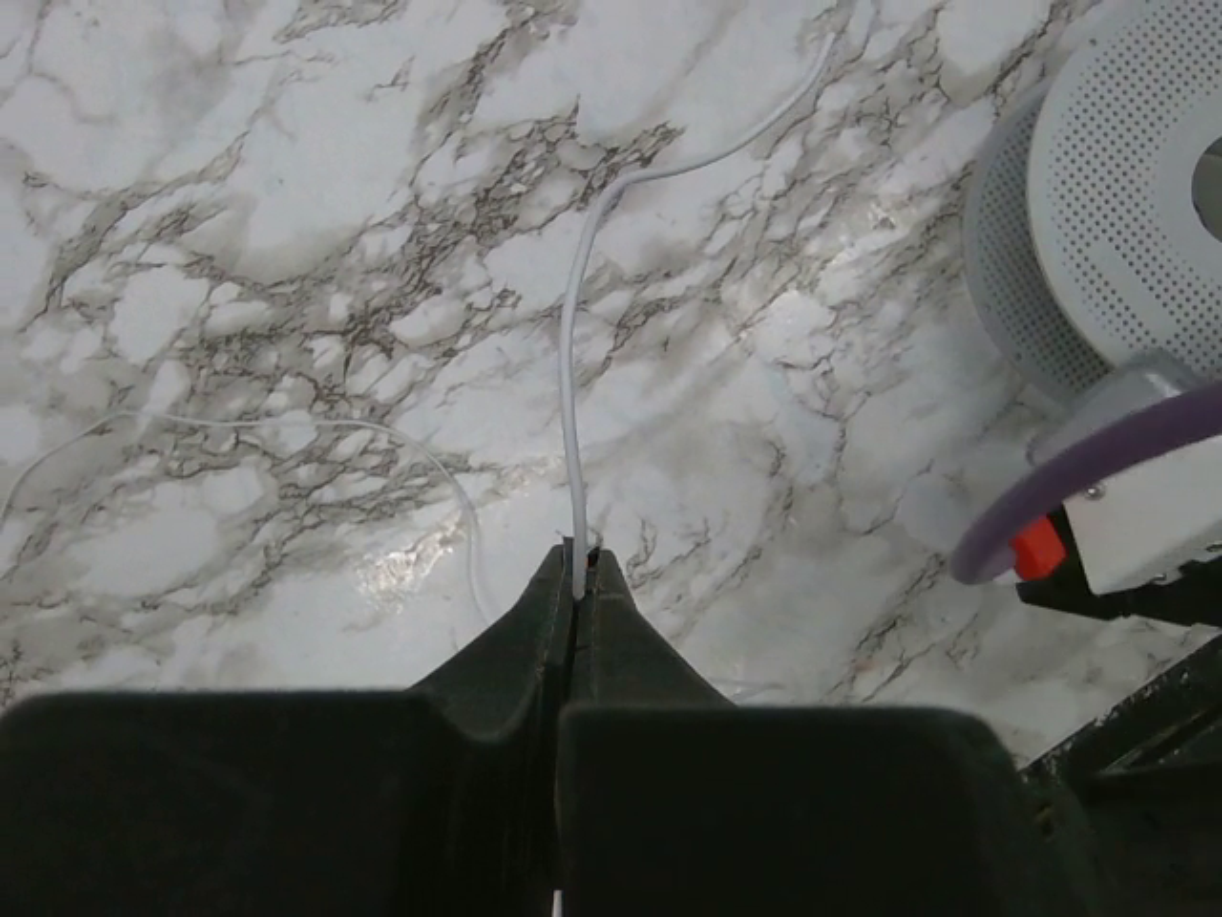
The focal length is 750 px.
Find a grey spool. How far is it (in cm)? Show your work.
Location: (1024, 319)
Edge pixels: (994, 126), (1053, 399)
Apparent size = sqrt((1053 - 994)^2 + (399 - 126)^2) = 279 px
True size ≈ 14.7 cm
Distance = focal length * true size / apparent size = 750 * 14.7 / 279 = 39.5 cm
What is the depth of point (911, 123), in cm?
39.1
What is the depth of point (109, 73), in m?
0.394
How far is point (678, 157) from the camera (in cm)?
39.2
